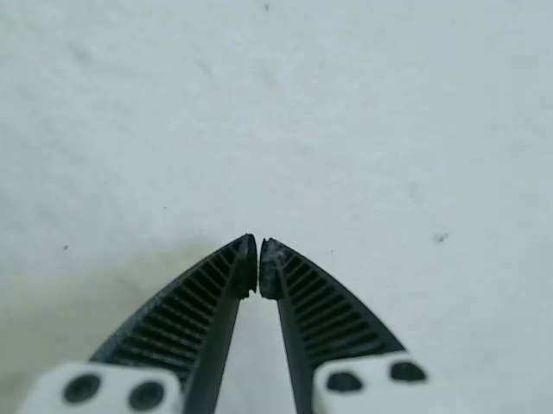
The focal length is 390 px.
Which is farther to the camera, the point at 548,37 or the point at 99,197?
the point at 548,37

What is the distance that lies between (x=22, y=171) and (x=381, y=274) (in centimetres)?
14.2

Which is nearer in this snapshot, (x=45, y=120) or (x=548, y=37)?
(x=45, y=120)

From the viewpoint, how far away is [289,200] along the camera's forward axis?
0.158m

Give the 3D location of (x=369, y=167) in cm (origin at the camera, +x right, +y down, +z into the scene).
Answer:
(4.2, -1.4, 16.7)

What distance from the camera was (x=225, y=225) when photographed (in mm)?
151

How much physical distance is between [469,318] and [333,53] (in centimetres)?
13.0

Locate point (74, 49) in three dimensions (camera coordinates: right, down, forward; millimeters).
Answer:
(-72, -56, 145)

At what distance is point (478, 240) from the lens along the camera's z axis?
0.177m

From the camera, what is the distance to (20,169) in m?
0.137

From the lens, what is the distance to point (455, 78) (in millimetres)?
180

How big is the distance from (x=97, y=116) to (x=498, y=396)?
205 millimetres

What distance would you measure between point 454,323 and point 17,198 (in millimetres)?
179

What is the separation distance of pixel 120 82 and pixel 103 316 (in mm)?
86

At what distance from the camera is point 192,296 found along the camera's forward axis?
0.336ft

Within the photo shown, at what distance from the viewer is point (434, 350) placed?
0.168m

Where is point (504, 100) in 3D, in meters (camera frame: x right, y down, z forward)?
(0.110, -0.048, 0.186)

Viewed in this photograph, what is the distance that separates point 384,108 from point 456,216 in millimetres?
58

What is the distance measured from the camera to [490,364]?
0.570ft

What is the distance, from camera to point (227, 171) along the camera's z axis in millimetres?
153
